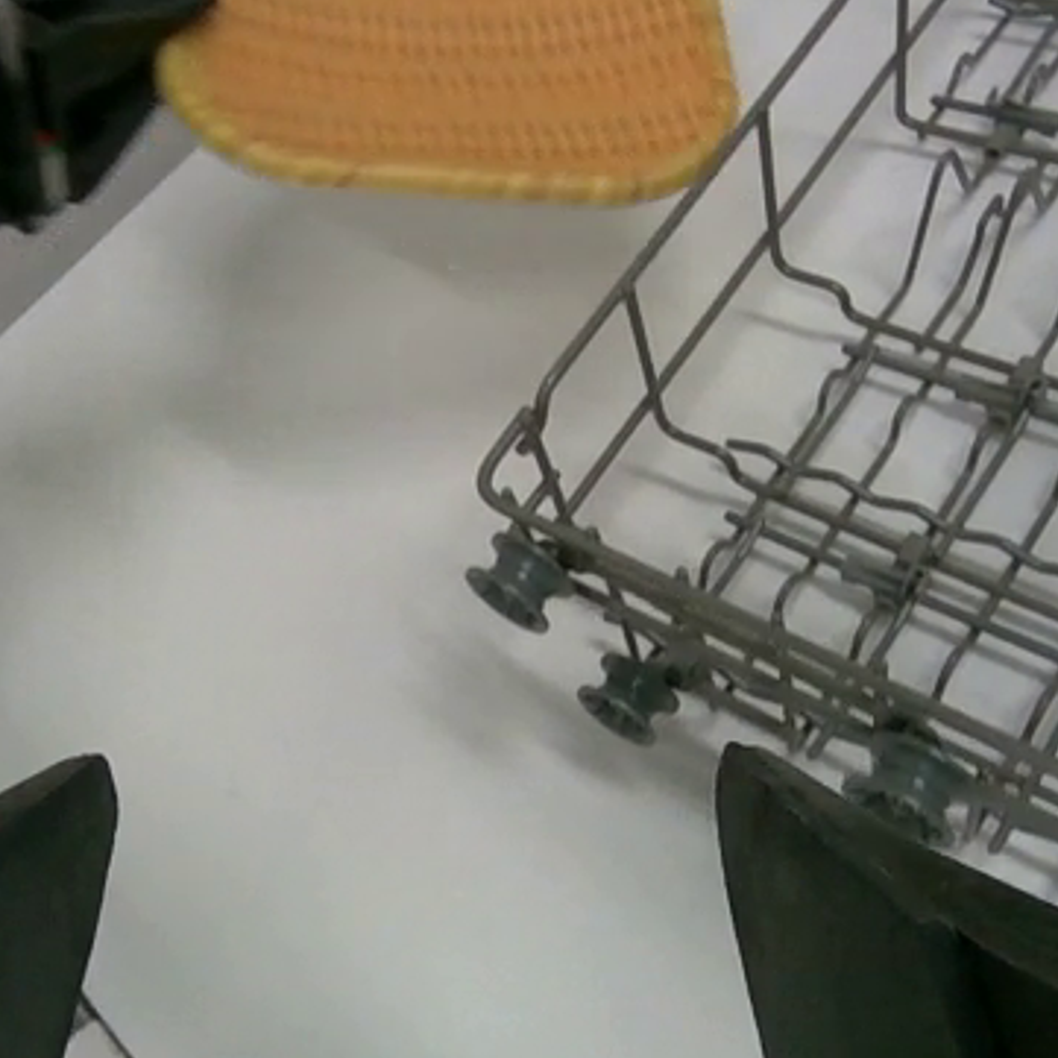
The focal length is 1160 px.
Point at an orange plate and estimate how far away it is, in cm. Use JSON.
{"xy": [458, 57], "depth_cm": 40.1}
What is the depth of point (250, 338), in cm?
55.7
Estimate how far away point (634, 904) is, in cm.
37.3
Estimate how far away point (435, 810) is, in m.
0.411
